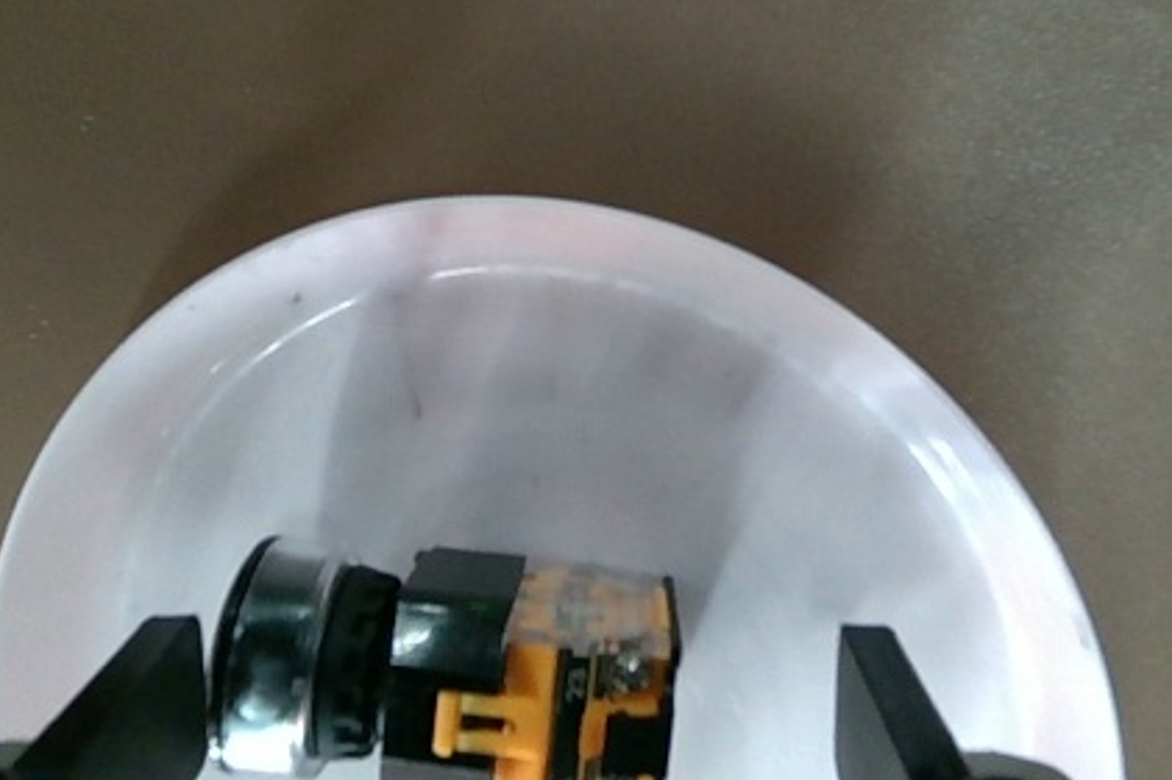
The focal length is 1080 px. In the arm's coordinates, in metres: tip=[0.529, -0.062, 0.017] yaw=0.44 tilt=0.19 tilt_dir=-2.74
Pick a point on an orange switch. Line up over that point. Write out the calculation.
Orange switch: at (471, 686)
Spot straight below the gripper: (531, 650)
Gap right in the picture ≈ -0.005 m
Gap up in the picture ≈ 0.002 m
Picture right, in the arm's axes = (cos(yaw), sin(yaw)) = (cos(0.44), sin(0.44)) = (0.905, 0.426)
Picture up, in the arm's axes = (-sin(yaw), cos(yaw)) = (-0.426, 0.905)
Move = gap right * picture right + gap up * picture up = -0.005 * (0.905, 0.426) + 0.002 * (-0.426, 0.905) = (-0.005, 0.000) m
Goal = tip + move = (0.529, -0.062) + (-0.005, 0.000) = (0.524, -0.062) m
Distance to move = sqrt((-0.005)^2 + 0.000^2) = 0.005 m
Lined up to begin with (within 0.02 m)? 0.005 < 0.02, so yes
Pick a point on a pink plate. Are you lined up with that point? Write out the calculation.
Pink plate: at (538, 285)
Spot straight below the gripper: (531, 650)
Gap right in the picture ≈ -0.003 m
Gap up in the picture ≈ 0.053 m
Picture right, in the arm's axes = (cos(yaw), sin(yaw)) = (cos(0.44), sin(0.44)) = (0.905, 0.426)
Picture up, in the arm's axes = (-sin(yaw), cos(yaw)) = (-0.426, 0.905)
Move = gap right * picture right + gap up * picture up = -0.003 * (0.905, 0.426) + 0.053 * (-0.426, 0.905) = (-0.025, 0.047) m
Goal = tip + move = (0.529, -0.062) + (-0.025, 0.047) = (0.504, -0.015) m
Distance to move = sqrt((-0.025)^2 + 0.047^2) = 0.053 m
Lined up (within 0.02 m)? 0.053 >= 0.02, so no
